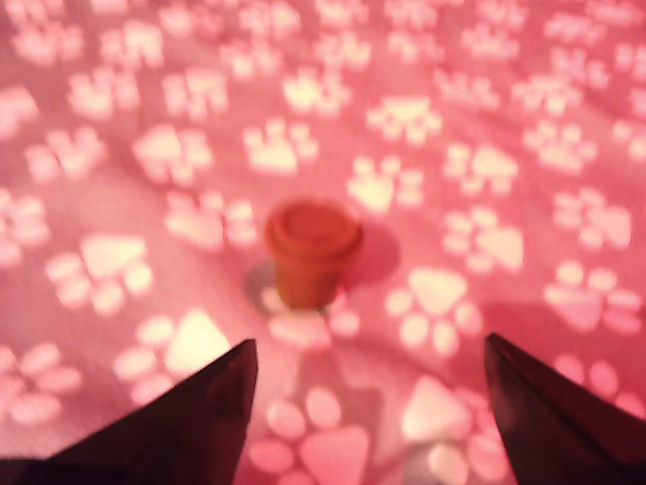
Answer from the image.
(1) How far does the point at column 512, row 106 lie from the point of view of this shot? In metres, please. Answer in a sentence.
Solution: The picture puts the point at column 512, row 106 at a depth of 0.259 m.
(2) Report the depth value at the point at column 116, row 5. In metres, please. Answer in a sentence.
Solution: From the lens, the point at column 116, row 5 is about 0.301 m away.
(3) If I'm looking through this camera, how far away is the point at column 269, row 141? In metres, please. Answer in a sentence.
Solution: The estimated depth of the point at column 269, row 141 from the camera is 0.235 m.
